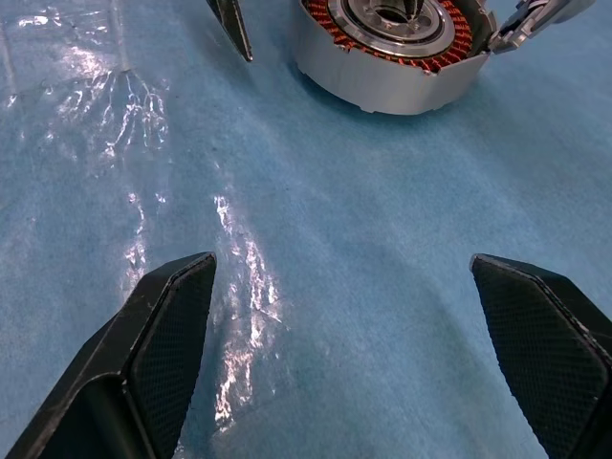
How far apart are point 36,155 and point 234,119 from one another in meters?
0.078

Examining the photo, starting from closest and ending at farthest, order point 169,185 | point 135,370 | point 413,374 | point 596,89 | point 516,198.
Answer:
1. point 135,370
2. point 413,374
3. point 169,185
4. point 516,198
5. point 596,89

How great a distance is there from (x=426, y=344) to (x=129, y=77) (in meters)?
0.166

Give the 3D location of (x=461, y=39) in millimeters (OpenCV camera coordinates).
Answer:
(75, -91, 177)

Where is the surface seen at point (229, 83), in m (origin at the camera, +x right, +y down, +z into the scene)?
(-0.034, -0.069, 0.176)

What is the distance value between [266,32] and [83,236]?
13.8 cm

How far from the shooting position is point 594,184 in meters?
0.182

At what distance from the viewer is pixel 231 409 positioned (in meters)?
0.110

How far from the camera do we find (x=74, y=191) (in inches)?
5.38

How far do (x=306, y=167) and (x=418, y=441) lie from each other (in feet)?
0.348

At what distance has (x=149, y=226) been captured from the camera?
13.5cm

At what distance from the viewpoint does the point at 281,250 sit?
138 mm

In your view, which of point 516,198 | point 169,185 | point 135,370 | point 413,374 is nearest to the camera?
point 135,370

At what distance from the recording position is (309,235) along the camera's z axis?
143 millimetres

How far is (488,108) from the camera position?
0.197 m

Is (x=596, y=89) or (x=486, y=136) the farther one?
(x=596, y=89)

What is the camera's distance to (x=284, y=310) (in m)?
0.127

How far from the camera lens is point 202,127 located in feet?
0.527

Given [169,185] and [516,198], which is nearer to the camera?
[169,185]

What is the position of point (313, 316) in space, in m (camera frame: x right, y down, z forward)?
(0.004, 0.028, 0.128)

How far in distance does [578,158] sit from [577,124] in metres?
0.026

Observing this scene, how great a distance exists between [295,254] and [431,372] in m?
0.061

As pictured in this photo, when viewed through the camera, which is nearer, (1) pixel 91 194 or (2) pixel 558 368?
(2) pixel 558 368
